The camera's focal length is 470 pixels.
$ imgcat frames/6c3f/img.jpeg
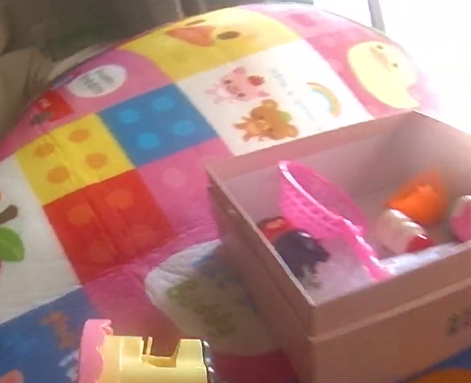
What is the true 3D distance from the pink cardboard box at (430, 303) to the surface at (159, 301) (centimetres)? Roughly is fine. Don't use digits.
Twenty centimetres
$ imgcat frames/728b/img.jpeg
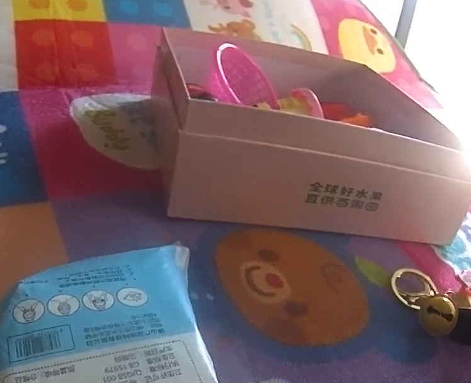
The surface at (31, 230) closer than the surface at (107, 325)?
No
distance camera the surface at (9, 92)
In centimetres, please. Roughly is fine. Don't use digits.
Thirty-nine centimetres
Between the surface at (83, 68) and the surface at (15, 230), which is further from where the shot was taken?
The surface at (83, 68)
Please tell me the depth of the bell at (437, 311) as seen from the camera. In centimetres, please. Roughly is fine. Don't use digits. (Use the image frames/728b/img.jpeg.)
Twenty-two centimetres
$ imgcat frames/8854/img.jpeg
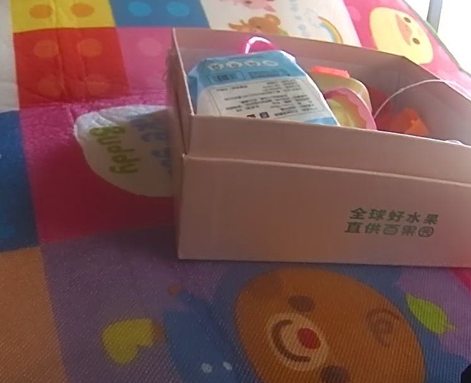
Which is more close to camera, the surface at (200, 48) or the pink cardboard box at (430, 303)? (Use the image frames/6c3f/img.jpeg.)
The pink cardboard box at (430, 303)
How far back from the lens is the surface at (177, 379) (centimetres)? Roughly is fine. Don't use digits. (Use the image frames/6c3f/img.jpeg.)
Twelve centimetres
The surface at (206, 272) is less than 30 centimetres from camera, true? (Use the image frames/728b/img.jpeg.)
Yes
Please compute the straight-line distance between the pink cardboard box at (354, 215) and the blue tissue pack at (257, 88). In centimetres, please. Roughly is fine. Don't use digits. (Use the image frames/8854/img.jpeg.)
Eight centimetres
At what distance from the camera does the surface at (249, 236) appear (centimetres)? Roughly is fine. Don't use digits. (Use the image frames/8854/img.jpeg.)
Twenty-one centimetres
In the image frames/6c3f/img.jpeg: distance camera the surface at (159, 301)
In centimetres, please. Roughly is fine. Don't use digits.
Thirty-three centimetres
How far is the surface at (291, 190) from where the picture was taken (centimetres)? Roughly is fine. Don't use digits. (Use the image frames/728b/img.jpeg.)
Twenty-six centimetres
